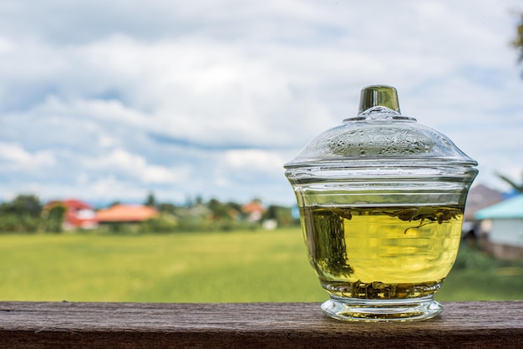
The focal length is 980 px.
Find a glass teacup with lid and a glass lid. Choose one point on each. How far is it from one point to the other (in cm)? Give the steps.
Glass teacup with lid: at (382, 210), depth ~ 46.2 cm
Glass lid: at (380, 137), depth ~ 47.9 cm
Difference across the image ~ 3.5 cm
Depth difference = 47.9 - 46.2 = 1.7 cm
Distance = sqrt(difference across the image**2 + depth difference**2) = sqrt(3.5**2 + 1.7**2) = 3.9 cm
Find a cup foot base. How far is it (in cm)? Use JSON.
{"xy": [382, 309], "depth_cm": 48.2}
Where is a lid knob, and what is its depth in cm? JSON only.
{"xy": [378, 98], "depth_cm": 50.3}
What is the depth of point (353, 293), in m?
0.48
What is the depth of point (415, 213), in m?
0.46
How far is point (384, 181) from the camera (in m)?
0.46
